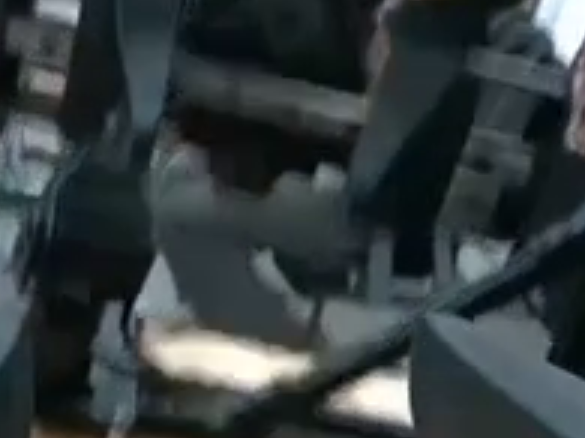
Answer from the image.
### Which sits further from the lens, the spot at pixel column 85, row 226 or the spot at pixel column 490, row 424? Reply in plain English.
The spot at pixel column 85, row 226, by depth.

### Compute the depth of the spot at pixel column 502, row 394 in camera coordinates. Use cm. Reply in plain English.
Approximately 8.7 centimeters.

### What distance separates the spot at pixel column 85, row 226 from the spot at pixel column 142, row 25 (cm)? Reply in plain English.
Close to 36.2 centimeters.

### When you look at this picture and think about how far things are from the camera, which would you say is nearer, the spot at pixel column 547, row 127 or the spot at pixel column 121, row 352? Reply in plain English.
It's the spot at pixel column 547, row 127.

